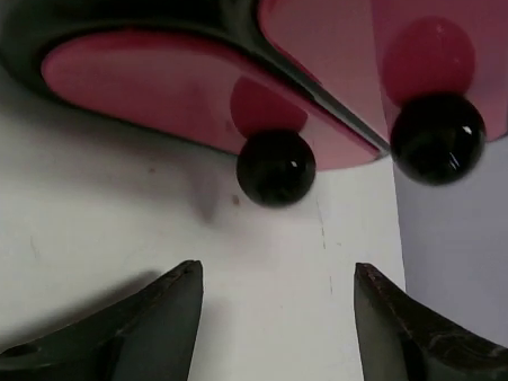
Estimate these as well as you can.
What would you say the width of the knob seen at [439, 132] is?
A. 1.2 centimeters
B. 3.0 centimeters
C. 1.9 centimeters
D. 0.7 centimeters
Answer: B.
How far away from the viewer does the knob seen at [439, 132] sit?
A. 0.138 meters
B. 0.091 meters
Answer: A.
